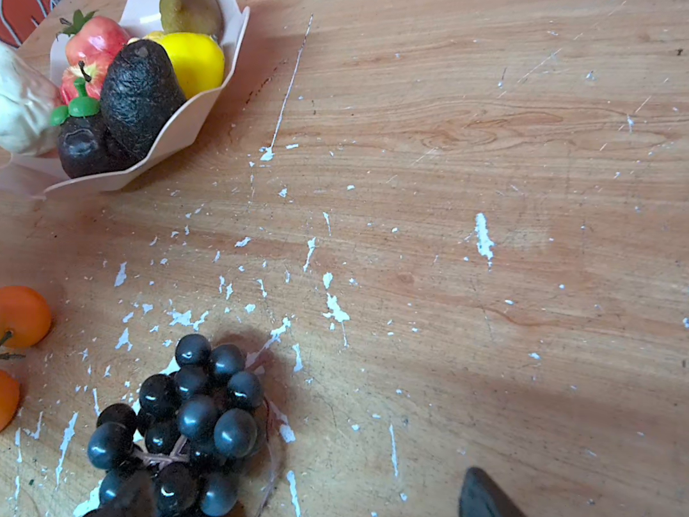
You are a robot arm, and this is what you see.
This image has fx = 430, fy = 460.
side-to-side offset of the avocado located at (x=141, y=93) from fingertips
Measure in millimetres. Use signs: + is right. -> -114
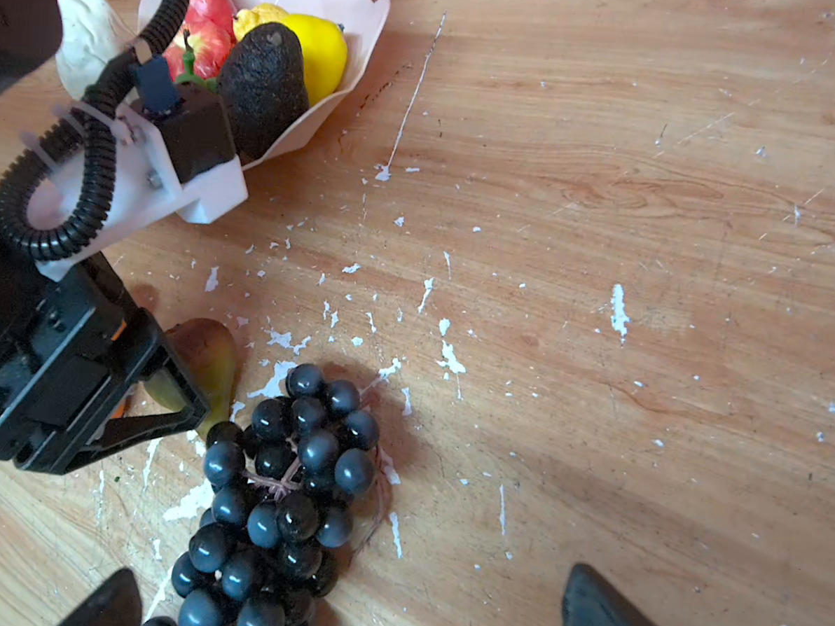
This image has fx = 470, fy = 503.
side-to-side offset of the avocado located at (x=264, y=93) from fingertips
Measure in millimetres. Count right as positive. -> -56
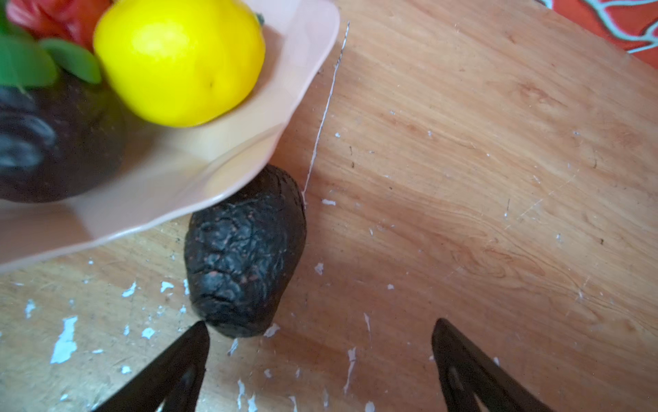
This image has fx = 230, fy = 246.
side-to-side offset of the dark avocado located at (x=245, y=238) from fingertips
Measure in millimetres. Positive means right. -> -34
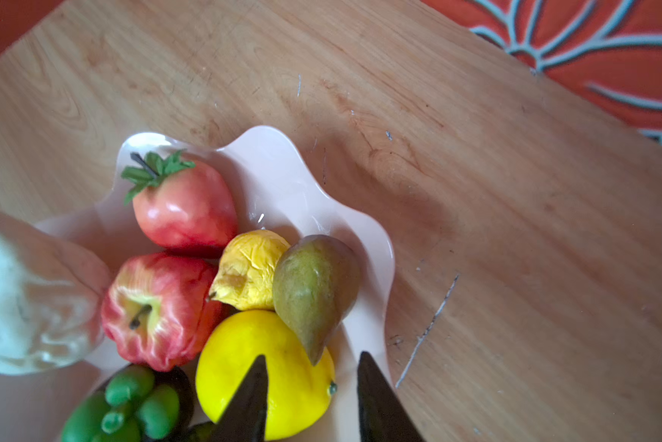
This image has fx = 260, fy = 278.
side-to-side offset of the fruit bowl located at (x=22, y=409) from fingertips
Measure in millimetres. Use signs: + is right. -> -184
